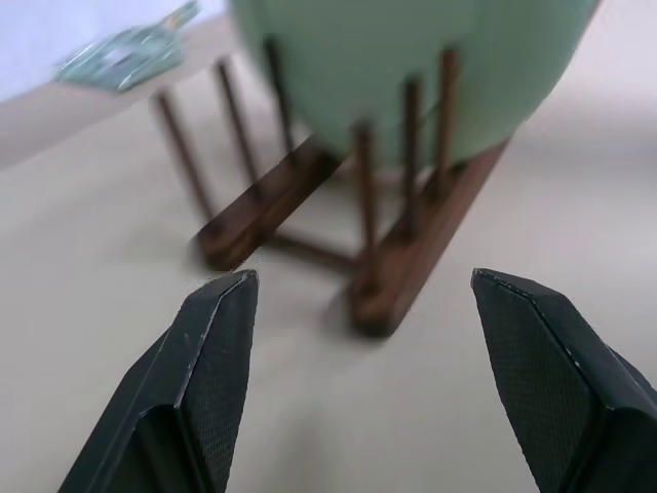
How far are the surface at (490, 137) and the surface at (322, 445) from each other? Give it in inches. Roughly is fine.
It comes to 6 inches.
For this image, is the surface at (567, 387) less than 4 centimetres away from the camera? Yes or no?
No.
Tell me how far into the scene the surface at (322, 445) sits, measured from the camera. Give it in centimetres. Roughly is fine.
Close to 14 centimetres.
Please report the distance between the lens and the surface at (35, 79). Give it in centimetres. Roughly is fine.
51 centimetres.
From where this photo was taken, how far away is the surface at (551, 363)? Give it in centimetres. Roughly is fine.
7 centimetres.
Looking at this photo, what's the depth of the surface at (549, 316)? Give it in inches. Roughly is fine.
Depth: 3 inches.
